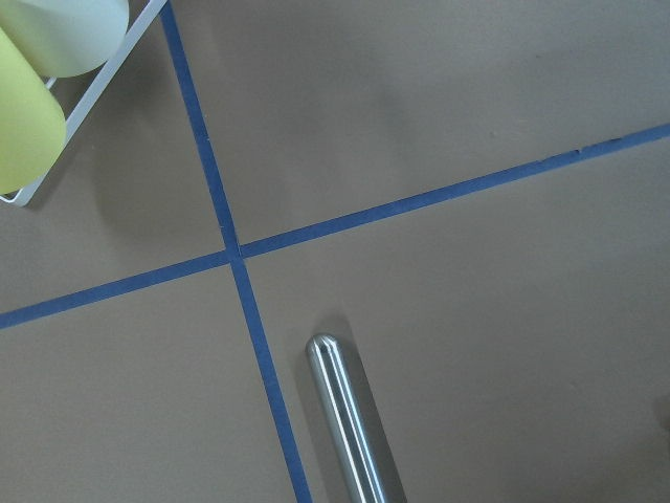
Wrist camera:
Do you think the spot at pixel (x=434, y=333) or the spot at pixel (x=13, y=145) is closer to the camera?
The spot at pixel (x=13, y=145)
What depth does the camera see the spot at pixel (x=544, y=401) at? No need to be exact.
Around 35 cm
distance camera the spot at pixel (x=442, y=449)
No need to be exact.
Around 34 cm
